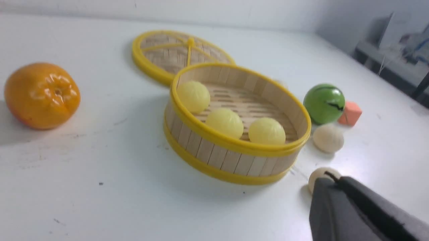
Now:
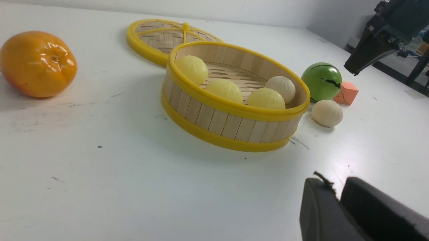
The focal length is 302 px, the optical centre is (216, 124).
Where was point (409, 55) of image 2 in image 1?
[418, 61]
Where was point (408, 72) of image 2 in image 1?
[417, 82]
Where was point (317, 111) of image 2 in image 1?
[319, 136]
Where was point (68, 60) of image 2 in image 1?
[71, 90]
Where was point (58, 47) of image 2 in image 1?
[61, 78]
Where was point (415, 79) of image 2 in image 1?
[424, 90]
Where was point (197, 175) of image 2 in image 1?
[194, 213]
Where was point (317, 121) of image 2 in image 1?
[318, 146]
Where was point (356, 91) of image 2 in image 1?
[360, 112]
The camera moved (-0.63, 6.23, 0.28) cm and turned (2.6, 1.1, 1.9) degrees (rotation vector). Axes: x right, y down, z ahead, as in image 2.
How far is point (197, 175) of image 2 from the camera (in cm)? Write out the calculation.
Match in image 1: (194, 213)
Lens distortion: small
Without the rotation = (194, 213) rotated by (-2.6, -1.1, -1.9) degrees = (191, 229)
Shift in y = 229 - 175 = 54 px
Pixels from centre = 229 - 124 = 105 px
Depth = (focal length × move down - pixels from centre × move ahead) / shift = (302 × 6.23 - 105 × 0.28) / 54 = (1881.46 - 29.4) / 54 = 1852.06 / 54 = 34.3 cm
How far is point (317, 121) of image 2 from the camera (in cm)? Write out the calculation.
Match in image 1: (318, 146)
Lens distortion: small
Without the rotation = (318, 146) rotated by (-2.6, -1.1, -1.9) degrees = (313, 156)
Shift in y = 156 - 121 = 35 px
Pixels from centre = 156 - 124 = 32 px
Depth = (focal length × move down - pixels from centre × move ahead) / shift = (302 × 6.23 - 32 × 0.28) / 35 = (1881.46 - 8.96) / 35 = 1872.5 / 35 = 53.5 cm
